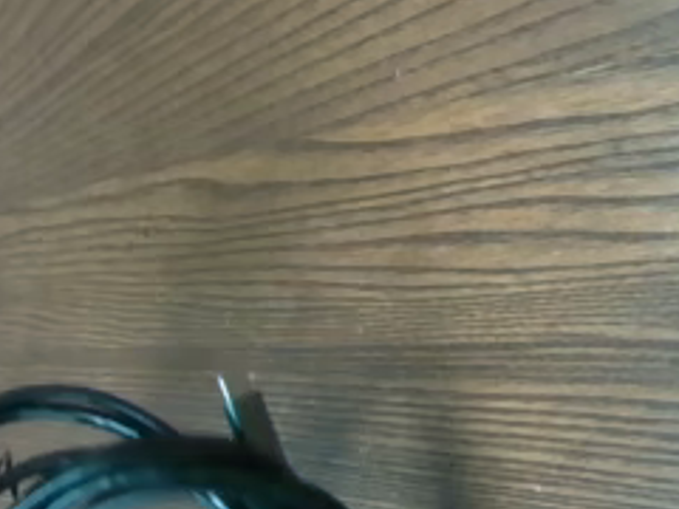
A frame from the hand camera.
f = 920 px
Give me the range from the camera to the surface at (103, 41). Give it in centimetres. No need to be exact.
40 centimetres.

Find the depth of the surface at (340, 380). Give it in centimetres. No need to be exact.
33 centimetres.

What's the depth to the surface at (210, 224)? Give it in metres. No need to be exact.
0.37 metres.

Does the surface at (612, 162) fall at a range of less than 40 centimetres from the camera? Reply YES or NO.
YES.

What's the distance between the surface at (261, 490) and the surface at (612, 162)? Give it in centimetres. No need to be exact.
13 centimetres.

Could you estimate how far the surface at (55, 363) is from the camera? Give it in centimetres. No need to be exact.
47 centimetres.

